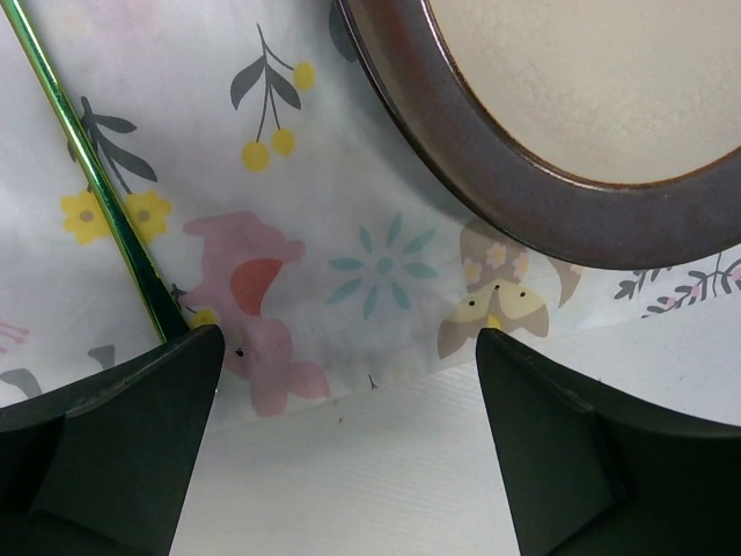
Question: Say whether the thin green utensil handle at (104, 197) is less than 100 millimetres from the pincer tips. Reply YES or NO.
Answer: YES.

Question: Is the plate at (556, 127) right of the gripper or left of it?
Answer: Right.

Question: How much more must the gripper move forward for its fingers to be level with the plate at (556, 127) in millimetres?
Answer: About 55 millimetres.

